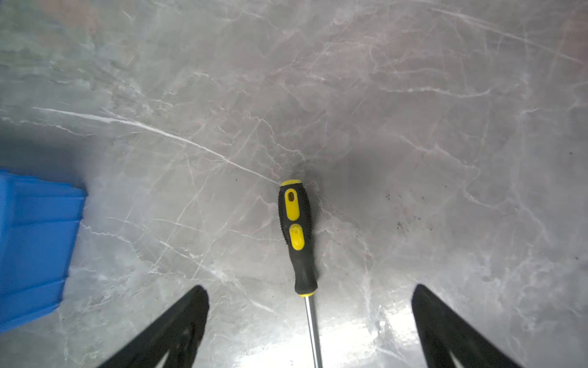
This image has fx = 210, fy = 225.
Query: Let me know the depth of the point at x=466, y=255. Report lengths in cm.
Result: Around 15.2 cm.
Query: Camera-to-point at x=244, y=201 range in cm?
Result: About 18.7 cm from the camera.
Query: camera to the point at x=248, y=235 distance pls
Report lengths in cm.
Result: About 18.3 cm from the camera.
